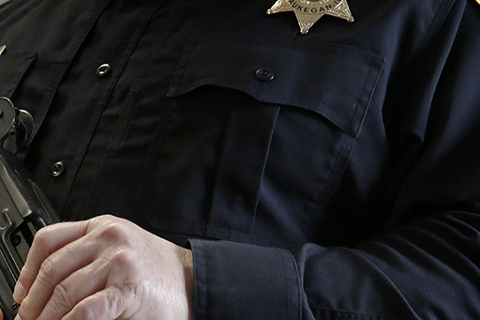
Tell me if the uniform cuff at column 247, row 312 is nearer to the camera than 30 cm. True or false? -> false
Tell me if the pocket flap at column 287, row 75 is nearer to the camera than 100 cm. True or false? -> true
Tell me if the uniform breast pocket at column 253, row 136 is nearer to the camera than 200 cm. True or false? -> true
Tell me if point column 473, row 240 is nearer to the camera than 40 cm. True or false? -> false
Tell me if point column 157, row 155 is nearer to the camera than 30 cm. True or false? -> false
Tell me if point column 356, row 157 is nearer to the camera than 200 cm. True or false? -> true
